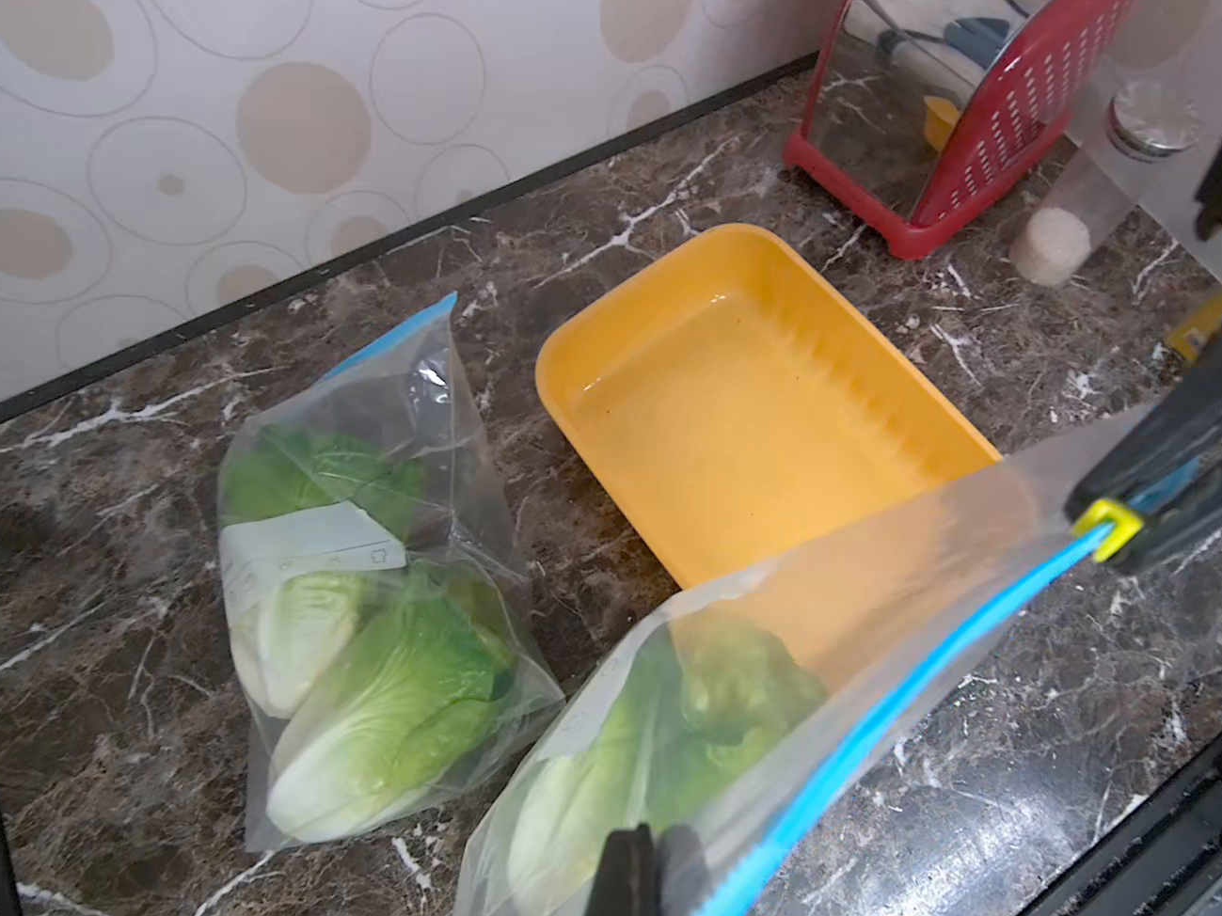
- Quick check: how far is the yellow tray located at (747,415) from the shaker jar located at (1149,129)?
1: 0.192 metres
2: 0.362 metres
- 2
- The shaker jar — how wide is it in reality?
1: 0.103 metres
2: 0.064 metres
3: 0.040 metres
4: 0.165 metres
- 2
